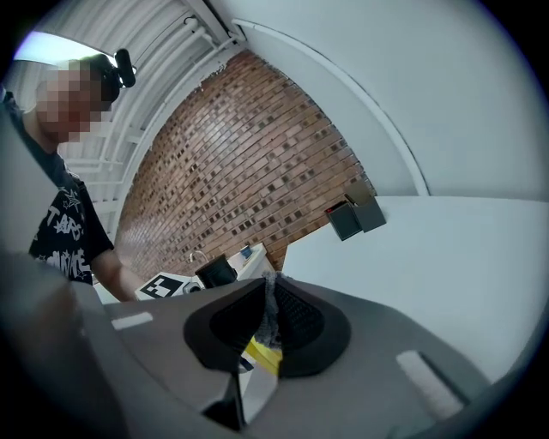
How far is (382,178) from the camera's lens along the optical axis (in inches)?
20.64

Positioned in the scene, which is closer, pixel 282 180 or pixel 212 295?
pixel 212 295

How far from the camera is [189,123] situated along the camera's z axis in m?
0.892

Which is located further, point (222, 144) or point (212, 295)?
point (222, 144)

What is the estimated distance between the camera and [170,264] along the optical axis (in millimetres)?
1237

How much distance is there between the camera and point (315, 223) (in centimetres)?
78.7

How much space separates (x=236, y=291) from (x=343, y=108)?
0.766m

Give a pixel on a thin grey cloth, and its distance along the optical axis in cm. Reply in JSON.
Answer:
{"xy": [268, 308], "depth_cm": 9.4}

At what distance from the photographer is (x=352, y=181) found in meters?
0.692

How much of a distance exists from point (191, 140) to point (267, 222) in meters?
0.951

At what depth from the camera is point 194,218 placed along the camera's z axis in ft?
3.331

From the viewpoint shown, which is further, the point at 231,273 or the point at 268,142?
the point at 268,142

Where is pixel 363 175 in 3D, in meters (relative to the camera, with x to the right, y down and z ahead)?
(0.544, -0.238, 0.668)

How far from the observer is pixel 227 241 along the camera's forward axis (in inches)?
38.02

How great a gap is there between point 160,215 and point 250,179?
112.8 centimetres

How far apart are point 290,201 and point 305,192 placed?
110mm

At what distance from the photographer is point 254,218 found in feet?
2.889

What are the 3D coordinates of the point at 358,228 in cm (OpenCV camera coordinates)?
(29.9, 4.8, 40.0)
